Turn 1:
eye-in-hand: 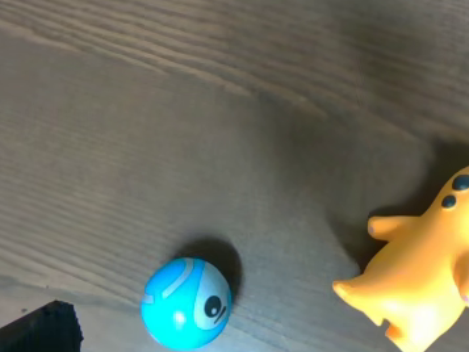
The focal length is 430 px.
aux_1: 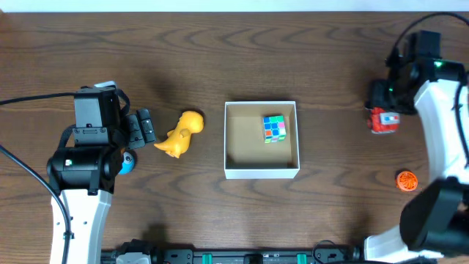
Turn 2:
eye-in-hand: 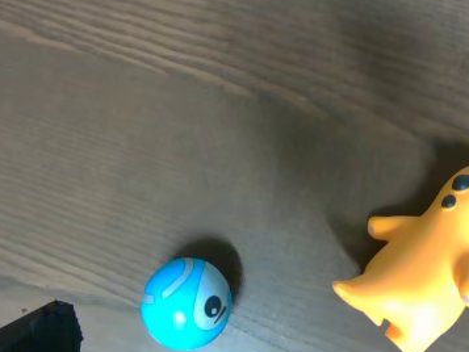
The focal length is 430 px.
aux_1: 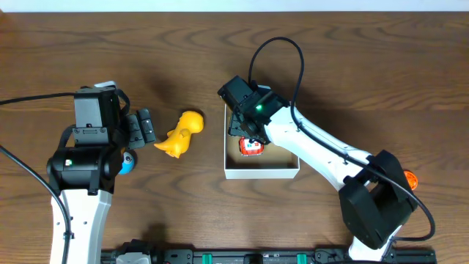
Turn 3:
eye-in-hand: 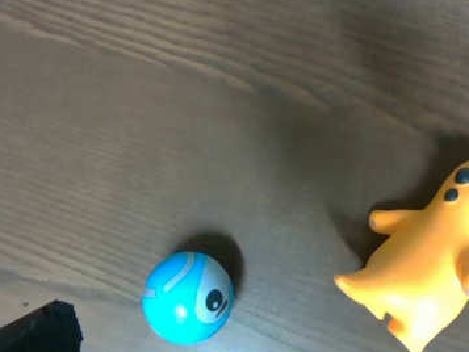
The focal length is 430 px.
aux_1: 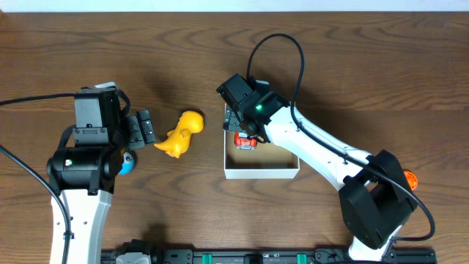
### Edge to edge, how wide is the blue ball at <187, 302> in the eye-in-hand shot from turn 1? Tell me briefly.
Around 2 inches across.

